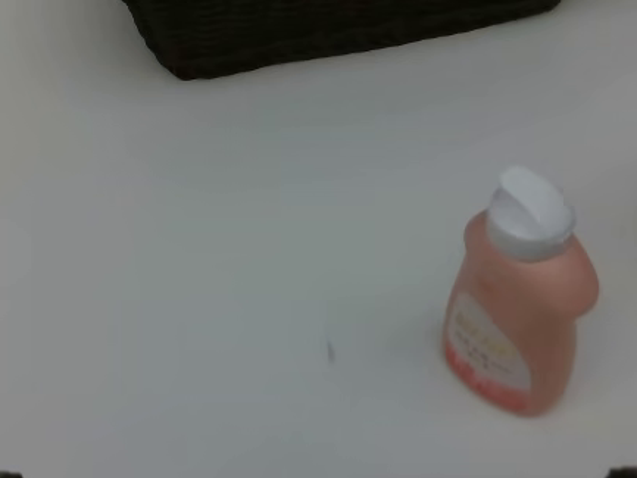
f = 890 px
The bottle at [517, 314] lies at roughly 32.0 centimetres from the camera.
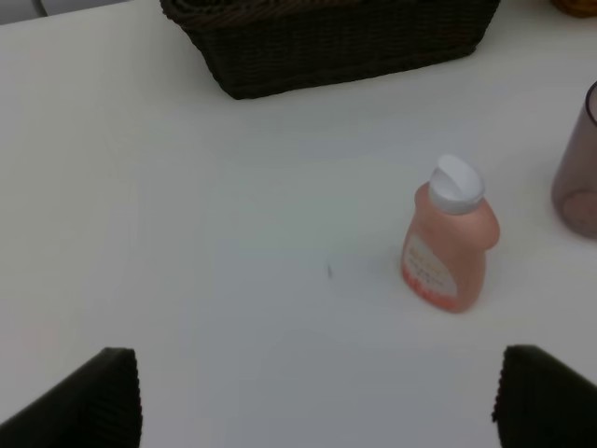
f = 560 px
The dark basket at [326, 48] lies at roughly 46.0 centimetres from the camera.
